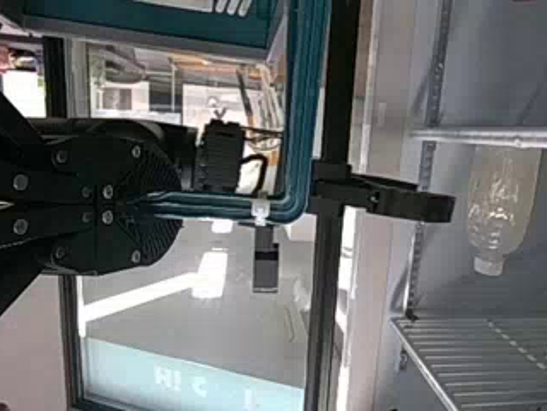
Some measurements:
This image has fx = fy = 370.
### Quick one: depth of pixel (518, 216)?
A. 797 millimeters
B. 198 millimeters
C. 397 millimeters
C.

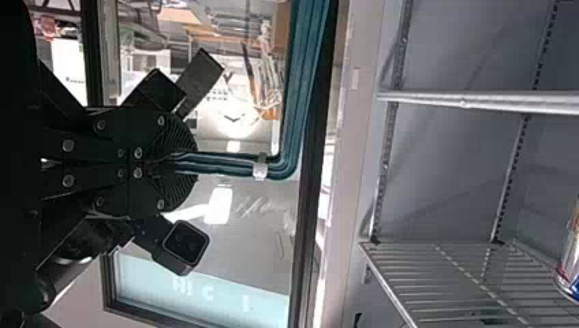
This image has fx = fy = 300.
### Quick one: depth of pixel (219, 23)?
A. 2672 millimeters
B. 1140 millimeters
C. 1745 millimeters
B.

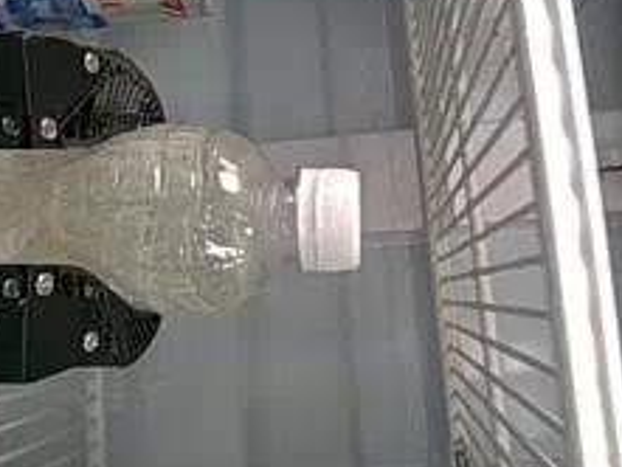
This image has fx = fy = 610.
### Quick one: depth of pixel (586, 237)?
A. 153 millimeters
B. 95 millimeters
A.

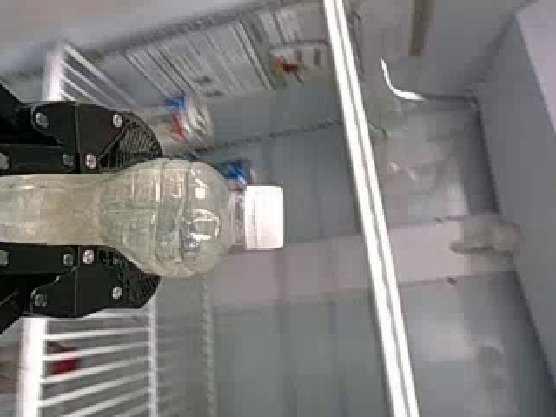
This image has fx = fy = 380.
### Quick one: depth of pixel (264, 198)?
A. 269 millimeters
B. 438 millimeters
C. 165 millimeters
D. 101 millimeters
C.

